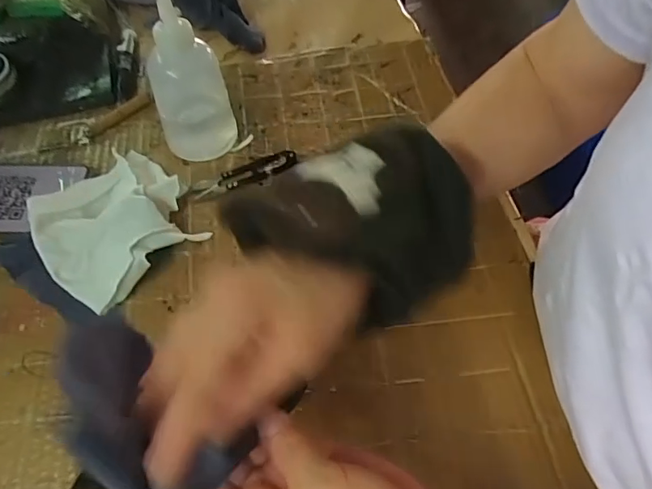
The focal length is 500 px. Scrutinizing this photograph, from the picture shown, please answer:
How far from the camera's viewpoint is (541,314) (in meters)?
0.330

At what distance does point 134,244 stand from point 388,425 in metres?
0.228

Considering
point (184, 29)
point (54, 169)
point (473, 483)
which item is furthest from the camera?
point (54, 169)

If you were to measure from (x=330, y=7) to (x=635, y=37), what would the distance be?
17.33 inches

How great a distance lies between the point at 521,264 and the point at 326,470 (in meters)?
0.253

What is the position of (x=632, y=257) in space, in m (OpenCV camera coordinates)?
(0.126, 0.005, 0.206)

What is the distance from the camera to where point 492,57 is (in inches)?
94.95

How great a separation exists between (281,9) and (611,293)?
21.18 inches

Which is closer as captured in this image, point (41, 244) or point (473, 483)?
point (473, 483)

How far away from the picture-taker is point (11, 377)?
35.9cm

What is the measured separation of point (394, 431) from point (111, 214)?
0.267 m

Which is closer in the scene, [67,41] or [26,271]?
[26,271]

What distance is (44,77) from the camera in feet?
1.729

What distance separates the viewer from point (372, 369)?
0.361 m

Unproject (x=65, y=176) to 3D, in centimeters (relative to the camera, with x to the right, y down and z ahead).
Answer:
(-23.3, -6.1, 44.9)

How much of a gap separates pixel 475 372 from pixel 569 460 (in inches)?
3.09

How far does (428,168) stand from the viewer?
0.870 ft

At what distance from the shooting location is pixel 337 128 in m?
0.485

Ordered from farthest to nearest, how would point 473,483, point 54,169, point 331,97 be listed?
point 331,97 > point 54,169 > point 473,483

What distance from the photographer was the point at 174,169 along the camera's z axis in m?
0.459

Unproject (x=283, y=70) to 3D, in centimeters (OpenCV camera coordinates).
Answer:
(-4.5, -18.2, 52.6)

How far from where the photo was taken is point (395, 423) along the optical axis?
1.119ft

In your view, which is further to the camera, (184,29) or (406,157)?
(184,29)
